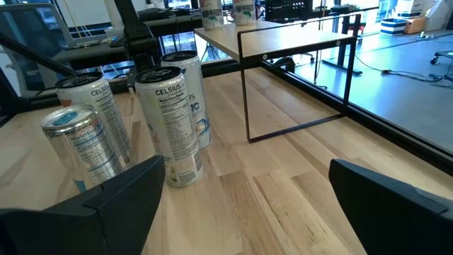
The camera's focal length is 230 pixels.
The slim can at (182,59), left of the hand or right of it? For the slim can at (182,59), it's left.
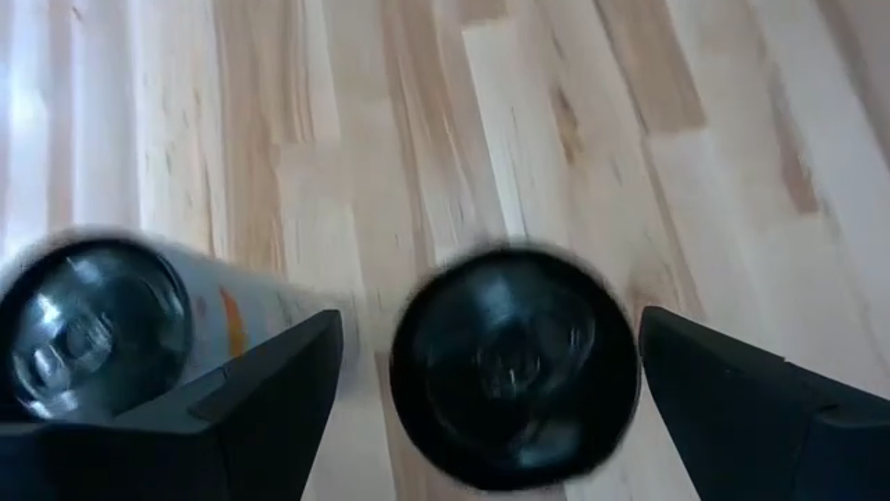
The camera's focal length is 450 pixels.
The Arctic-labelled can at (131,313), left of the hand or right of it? For the Arctic-labelled can at (131,313), it's left.
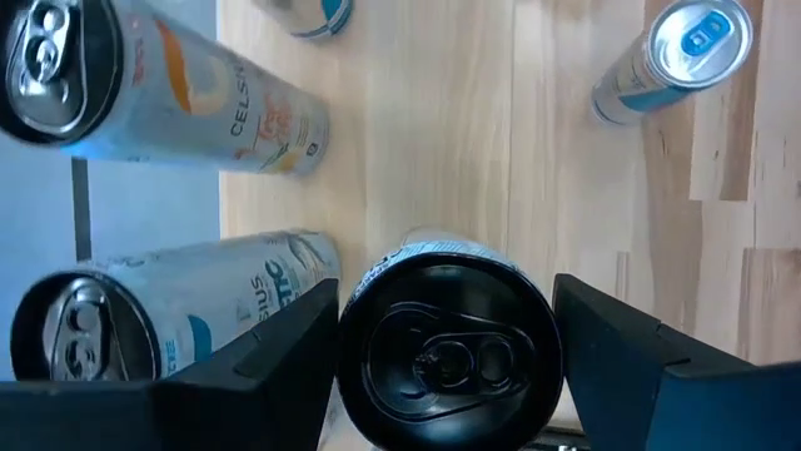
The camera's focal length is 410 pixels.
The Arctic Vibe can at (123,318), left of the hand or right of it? For the Arctic Vibe can at (123,318), it's left.
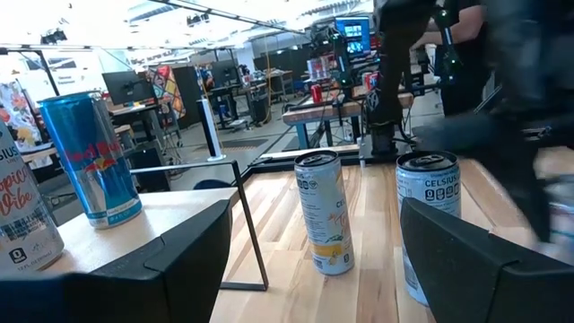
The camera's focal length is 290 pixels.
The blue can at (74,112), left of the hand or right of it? For the blue can at (74,112), it's left.
